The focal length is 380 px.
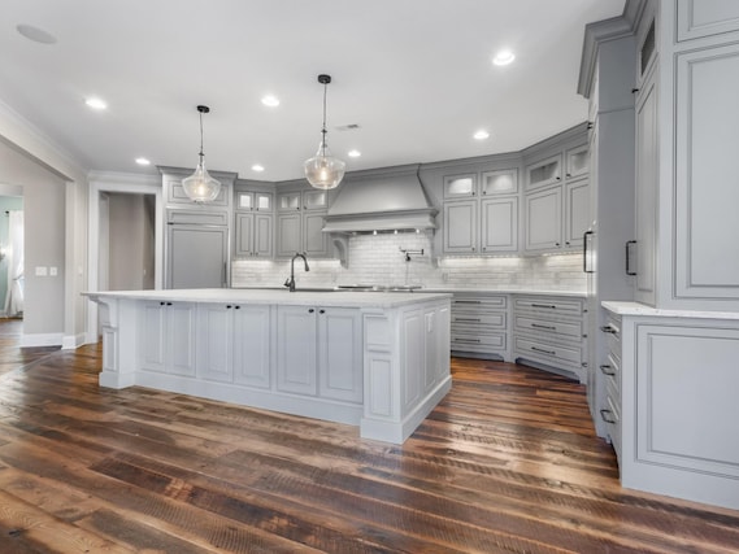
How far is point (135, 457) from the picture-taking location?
7.39 feet

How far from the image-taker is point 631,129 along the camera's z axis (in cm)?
246

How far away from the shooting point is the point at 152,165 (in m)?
5.78

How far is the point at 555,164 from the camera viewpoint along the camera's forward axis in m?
4.58

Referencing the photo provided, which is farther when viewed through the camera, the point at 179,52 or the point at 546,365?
the point at 546,365

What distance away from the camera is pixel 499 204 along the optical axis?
204 inches

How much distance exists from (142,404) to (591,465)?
3.28 metres

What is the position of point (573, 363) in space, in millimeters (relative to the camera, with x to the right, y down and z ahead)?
(2136, 909, 4001)

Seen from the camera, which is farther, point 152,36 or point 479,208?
point 479,208

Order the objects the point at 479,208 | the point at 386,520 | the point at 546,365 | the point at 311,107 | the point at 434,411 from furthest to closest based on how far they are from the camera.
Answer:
the point at 479,208
the point at 546,365
the point at 311,107
the point at 434,411
the point at 386,520

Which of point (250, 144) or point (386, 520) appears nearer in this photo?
point (386, 520)

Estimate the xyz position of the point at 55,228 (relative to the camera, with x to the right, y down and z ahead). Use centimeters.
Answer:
(-478, -73, 589)

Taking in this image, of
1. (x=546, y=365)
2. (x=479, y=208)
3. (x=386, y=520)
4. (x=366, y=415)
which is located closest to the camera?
(x=386, y=520)

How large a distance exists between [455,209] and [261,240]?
3.36 m

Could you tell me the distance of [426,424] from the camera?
2.76 m

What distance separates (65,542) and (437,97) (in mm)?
3841

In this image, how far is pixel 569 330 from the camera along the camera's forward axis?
160 inches

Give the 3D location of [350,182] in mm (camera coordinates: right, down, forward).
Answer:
(-308, -1520, 6155)

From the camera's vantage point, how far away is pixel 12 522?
1.65 metres

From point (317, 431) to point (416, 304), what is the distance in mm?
1105

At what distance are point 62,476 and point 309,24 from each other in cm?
300

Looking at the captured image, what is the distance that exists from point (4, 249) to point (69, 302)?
5617mm

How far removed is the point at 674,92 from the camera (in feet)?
5.98
